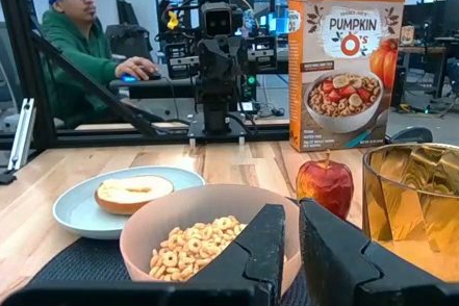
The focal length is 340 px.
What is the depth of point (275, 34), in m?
0.601
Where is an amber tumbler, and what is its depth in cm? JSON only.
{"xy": [439, 201], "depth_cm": 18.3}
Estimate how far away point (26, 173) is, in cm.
58.6
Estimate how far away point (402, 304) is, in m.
0.046
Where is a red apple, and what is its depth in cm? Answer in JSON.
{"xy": [324, 181], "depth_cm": 38.6}
